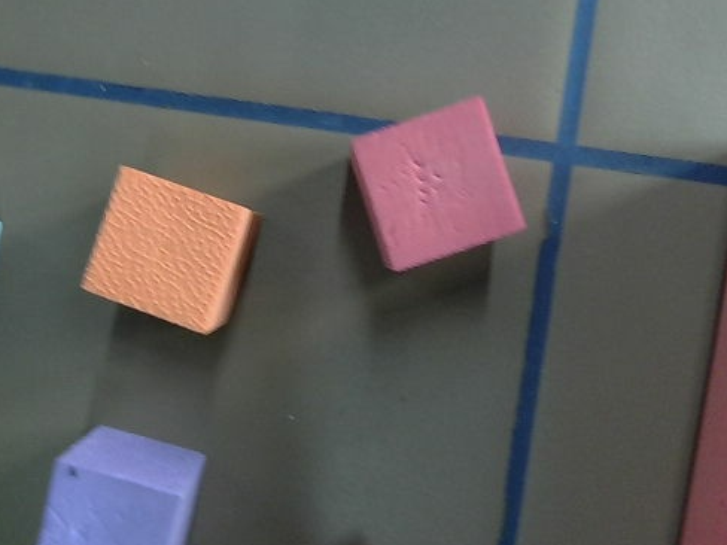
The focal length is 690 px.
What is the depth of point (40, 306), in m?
0.38
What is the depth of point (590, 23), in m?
0.35
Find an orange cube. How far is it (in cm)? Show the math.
Pixel: (173, 246)
Edge pixels: (150, 313), (193, 190)
Size in pixels = sqrt((193 - 150)^2 + (313 - 190)^2) = 130 px
True size: about 5.9 cm
Distance from the camera = focal length * true size / size in pixels = 690 * 5.9 / 130 = 31.3 cm
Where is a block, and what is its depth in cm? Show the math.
Pixel: (434, 182)
Edge pixels: (367, 207), (503, 162)
Size in pixels = sqrt((503 - 367)^2 + (207 - 162)^2) = 143 px
True size: about 6.2 cm
Distance from the camera = focal length * true size / size in pixels = 690 * 6.2 / 143 = 29.9 cm
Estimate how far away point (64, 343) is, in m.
0.38
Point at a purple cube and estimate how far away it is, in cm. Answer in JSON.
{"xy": [122, 492], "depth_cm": 31.5}
